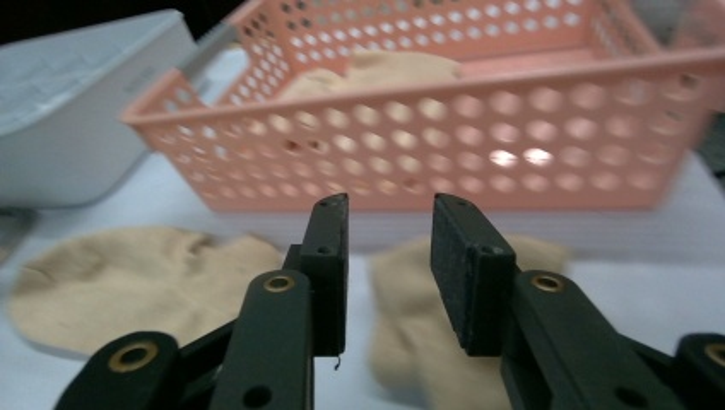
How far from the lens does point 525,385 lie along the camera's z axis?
0.227 ft

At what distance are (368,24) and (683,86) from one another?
25.7cm

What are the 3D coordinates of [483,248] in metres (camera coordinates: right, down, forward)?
(0.025, 0.009, 0.077)

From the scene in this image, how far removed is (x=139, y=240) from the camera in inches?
8.91

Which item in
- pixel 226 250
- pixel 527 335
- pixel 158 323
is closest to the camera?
pixel 527 335

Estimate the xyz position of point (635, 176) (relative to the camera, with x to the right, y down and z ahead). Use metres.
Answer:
(0.123, -0.013, 0.166)

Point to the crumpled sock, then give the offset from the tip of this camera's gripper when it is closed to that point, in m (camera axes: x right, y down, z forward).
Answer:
(428,327), offset (0.016, 0.039, 0.027)

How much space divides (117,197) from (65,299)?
0.108 metres

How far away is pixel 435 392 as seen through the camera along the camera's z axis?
12.2 cm

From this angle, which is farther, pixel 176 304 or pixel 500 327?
pixel 176 304

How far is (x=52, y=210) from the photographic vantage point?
12.41 inches

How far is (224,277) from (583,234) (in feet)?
0.619

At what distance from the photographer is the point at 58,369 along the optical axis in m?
0.197

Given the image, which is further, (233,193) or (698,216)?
(233,193)

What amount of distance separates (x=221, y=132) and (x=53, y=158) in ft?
0.563

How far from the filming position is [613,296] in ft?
0.513

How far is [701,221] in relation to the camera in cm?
17.2

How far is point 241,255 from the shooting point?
0.213m
